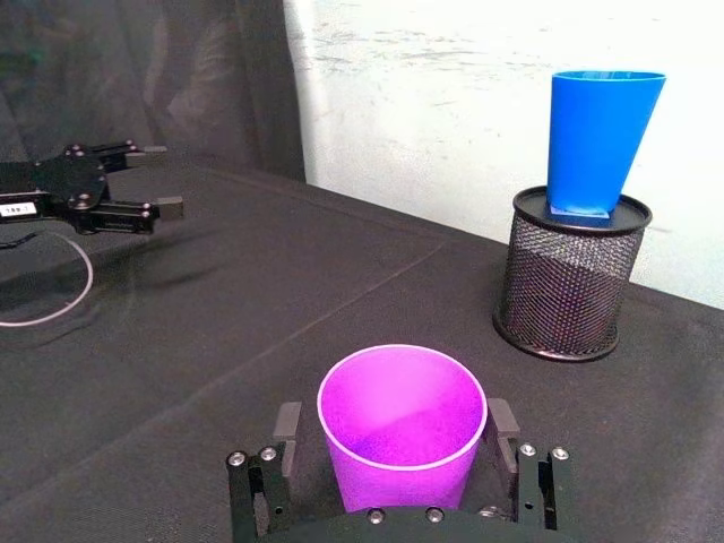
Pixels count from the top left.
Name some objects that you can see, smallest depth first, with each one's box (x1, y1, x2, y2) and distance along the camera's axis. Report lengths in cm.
- blue plastic cup: [548, 71, 665, 215]; 25.5 cm
- black mesh pen holder: [493, 187, 652, 362]; 27.9 cm

